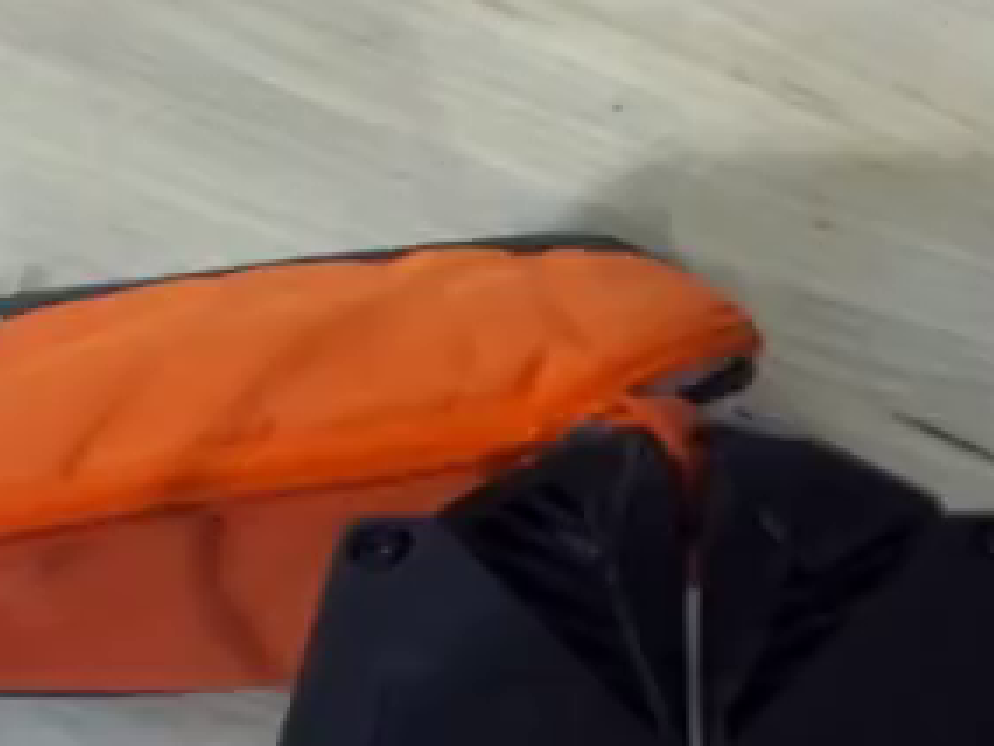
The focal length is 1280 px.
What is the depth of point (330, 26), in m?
0.297
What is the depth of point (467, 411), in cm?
21.3
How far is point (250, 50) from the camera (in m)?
0.298
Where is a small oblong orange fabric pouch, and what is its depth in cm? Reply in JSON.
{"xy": [19, 492], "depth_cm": 21.9}
